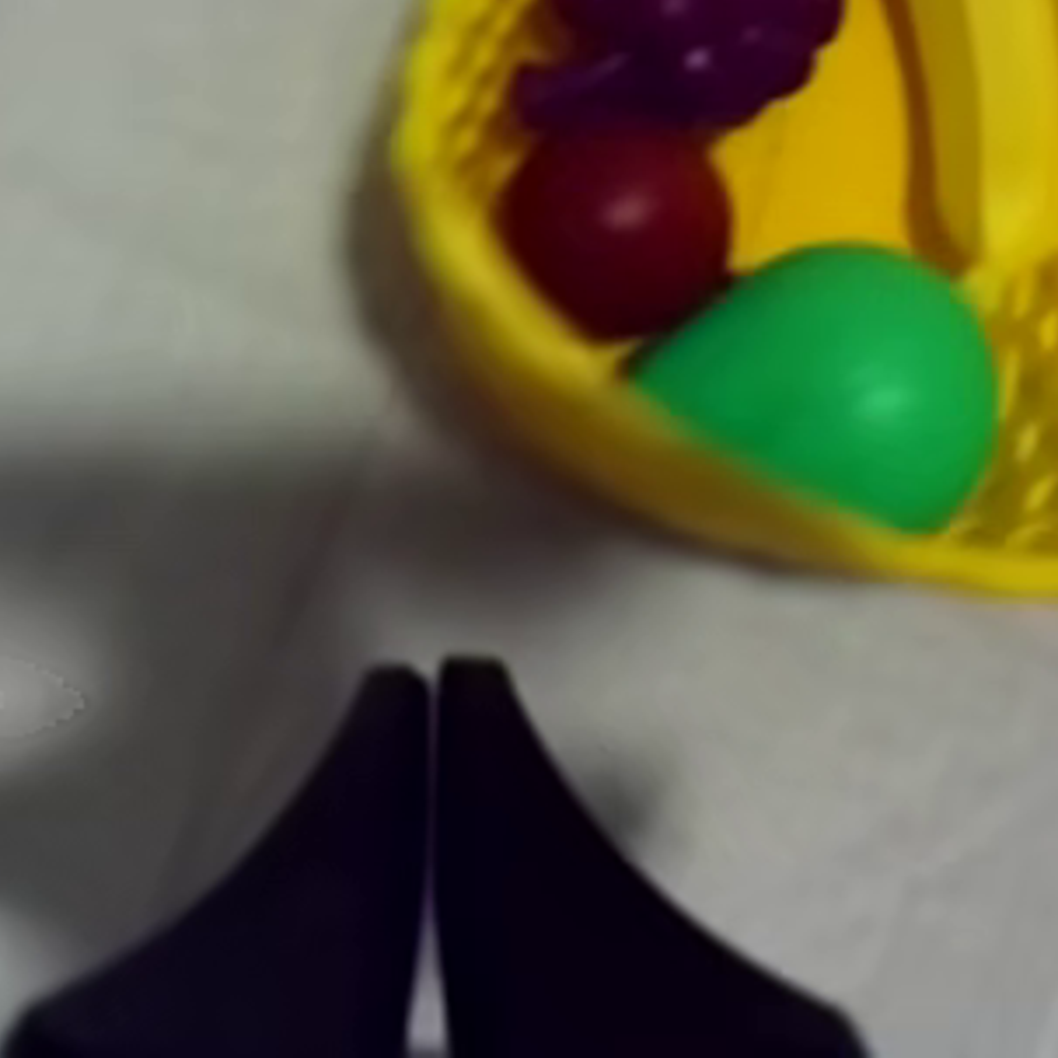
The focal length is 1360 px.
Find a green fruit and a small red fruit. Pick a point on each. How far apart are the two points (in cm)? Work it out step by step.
Green fruit: at (825, 375), depth ≈ 23.2 cm
Small red fruit: at (612, 211), depth ≈ 24.2 cm
Offset across the image ≈ 4.7 cm
Depth offset = 24.2 − 23.2 = 1.0 cm
Total distance = √(offset across the image² + depth offset²) = √(4.7² + 1.0²) = 4.8 cm
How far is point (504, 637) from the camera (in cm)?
28.2
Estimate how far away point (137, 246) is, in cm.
27.8
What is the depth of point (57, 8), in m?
0.28
